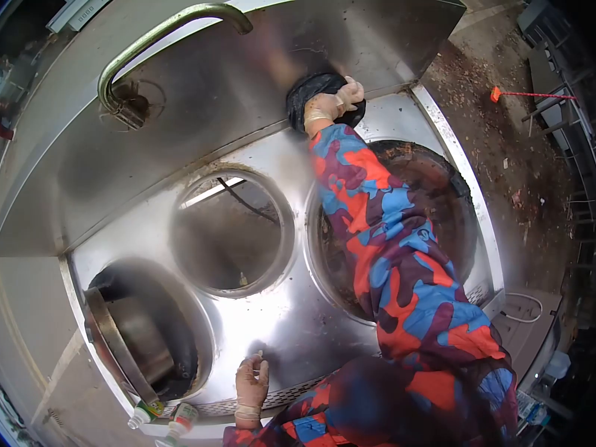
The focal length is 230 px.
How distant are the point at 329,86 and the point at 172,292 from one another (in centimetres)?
55.4

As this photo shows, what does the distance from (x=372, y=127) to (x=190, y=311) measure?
0.638 m

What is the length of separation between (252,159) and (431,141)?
0.481m

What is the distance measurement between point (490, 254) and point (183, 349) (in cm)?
82.6

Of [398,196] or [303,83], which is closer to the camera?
[398,196]

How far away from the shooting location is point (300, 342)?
19.38 inches

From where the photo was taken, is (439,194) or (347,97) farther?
(439,194)

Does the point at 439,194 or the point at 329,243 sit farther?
the point at 439,194

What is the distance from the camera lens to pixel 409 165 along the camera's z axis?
464 millimetres

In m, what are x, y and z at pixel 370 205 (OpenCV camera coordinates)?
(0.096, -0.024, 0.289)

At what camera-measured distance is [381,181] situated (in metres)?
0.301

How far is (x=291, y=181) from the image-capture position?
52.8cm

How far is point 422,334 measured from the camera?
16.3 centimetres

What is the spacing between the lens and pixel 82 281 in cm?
50.7

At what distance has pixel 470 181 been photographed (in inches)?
18.98

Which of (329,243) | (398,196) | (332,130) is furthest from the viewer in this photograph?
(329,243)

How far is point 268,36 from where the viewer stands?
0.381 meters

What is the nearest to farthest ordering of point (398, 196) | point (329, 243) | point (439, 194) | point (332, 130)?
1. point (398, 196)
2. point (332, 130)
3. point (329, 243)
4. point (439, 194)

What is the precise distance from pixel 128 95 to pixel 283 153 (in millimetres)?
376

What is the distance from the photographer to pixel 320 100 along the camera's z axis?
1.214 feet

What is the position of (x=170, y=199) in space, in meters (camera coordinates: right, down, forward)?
(-0.317, -0.061, 0.504)

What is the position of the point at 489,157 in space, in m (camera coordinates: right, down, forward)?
(1.551, -0.520, 1.283)

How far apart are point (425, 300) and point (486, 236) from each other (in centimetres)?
49.6
